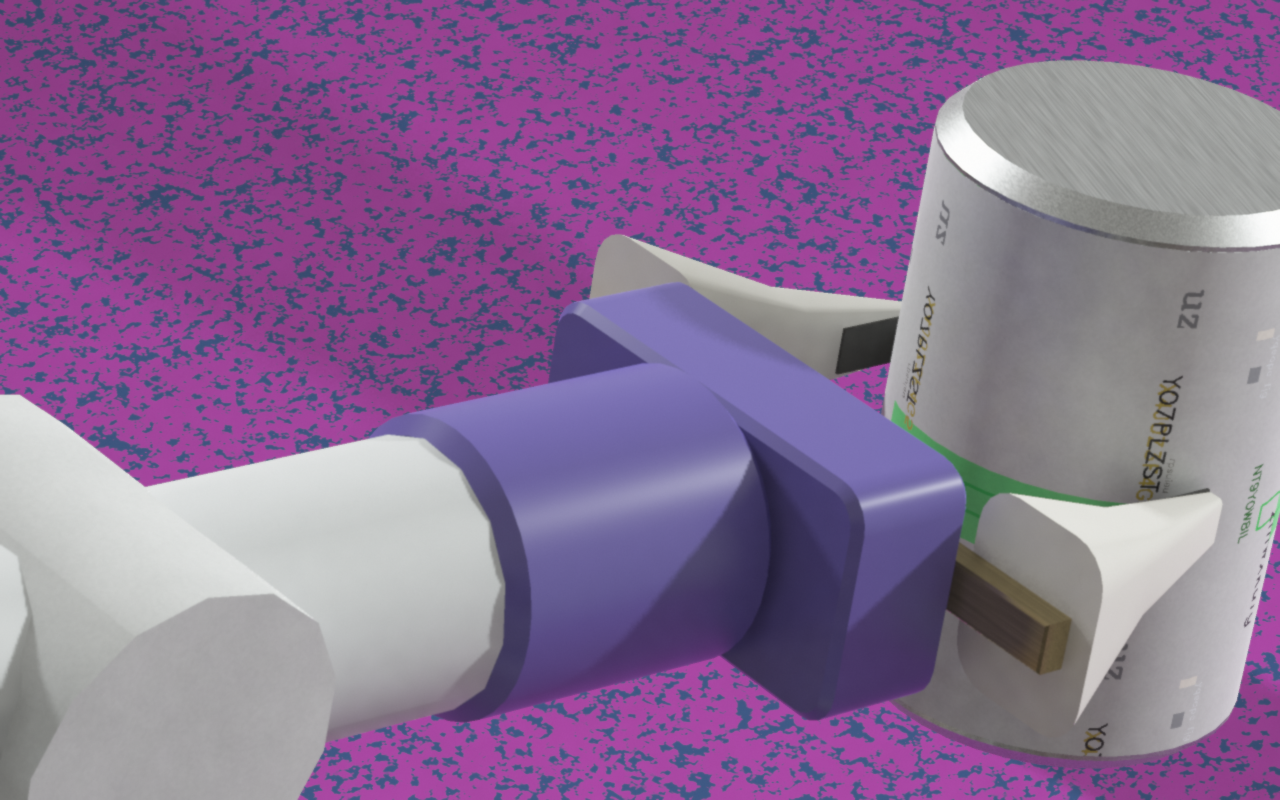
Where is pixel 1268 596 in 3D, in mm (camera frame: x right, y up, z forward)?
(329, -103, 2584)

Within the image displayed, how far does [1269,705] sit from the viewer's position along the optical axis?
251.4cm

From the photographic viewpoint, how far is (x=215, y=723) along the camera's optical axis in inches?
29.24

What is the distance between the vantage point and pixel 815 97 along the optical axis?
294.8 cm

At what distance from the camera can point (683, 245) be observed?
111.23 inches

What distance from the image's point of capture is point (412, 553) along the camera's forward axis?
0.776m

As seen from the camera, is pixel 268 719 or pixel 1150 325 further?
pixel 1150 325

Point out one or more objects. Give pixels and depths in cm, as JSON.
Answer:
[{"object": "can", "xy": [1103, 363], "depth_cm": 84.8}]

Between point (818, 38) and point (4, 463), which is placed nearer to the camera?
point (4, 463)

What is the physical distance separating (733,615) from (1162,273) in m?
0.096

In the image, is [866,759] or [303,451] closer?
[866,759]

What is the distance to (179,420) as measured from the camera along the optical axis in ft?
8.816

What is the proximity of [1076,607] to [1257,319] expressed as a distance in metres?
0.072

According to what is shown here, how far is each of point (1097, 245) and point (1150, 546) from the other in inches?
2.06

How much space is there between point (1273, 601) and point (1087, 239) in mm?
1764

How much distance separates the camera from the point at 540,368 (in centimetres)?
273.0

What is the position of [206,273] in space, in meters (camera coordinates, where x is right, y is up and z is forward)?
(-0.245, 0.072, 2.796)

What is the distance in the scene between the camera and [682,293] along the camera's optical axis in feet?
2.823
